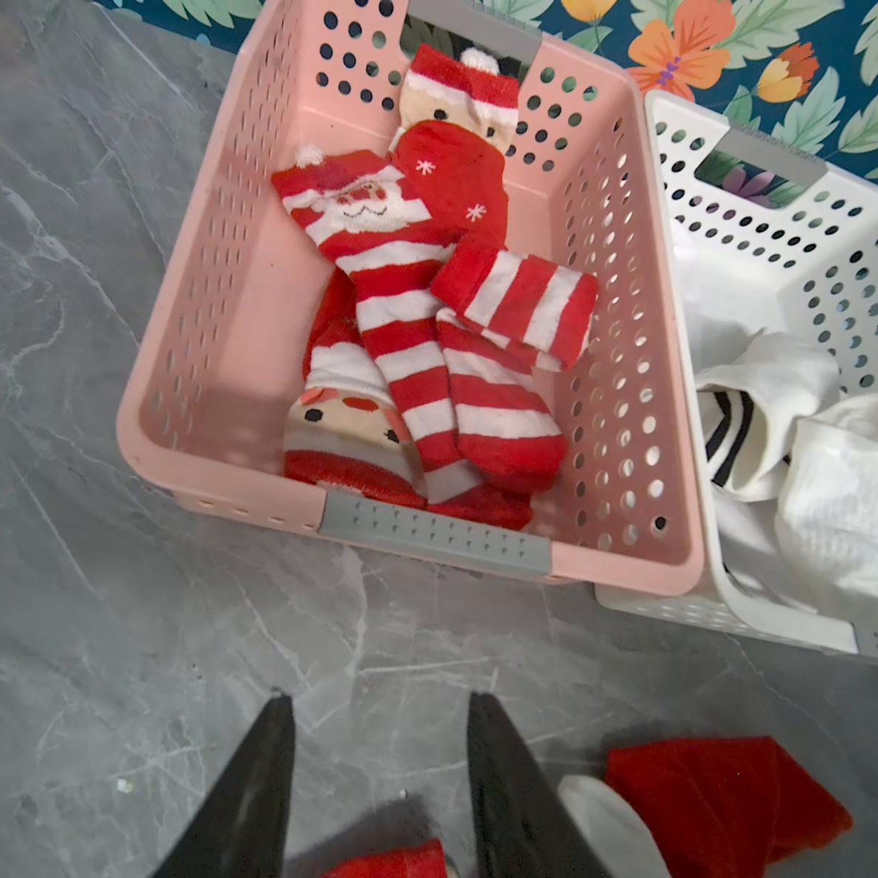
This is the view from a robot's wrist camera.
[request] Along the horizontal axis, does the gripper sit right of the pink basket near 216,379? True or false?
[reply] True.
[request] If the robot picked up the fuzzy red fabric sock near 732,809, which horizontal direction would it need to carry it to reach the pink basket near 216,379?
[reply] Left.
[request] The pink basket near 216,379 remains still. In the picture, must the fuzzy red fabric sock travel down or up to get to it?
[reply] Up.
